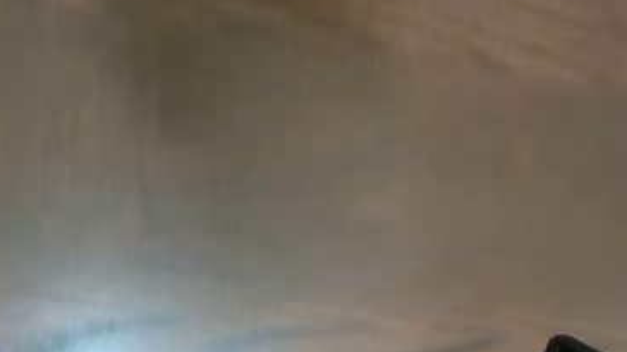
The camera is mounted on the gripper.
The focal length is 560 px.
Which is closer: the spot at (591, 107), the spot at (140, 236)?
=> the spot at (140, 236)
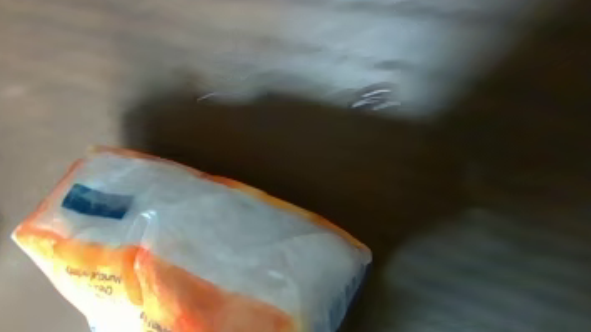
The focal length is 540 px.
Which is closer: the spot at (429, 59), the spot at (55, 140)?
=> the spot at (429, 59)
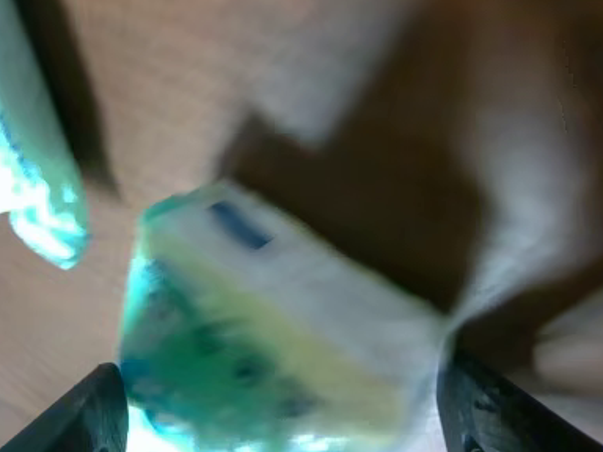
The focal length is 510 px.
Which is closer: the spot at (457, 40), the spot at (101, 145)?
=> the spot at (457, 40)
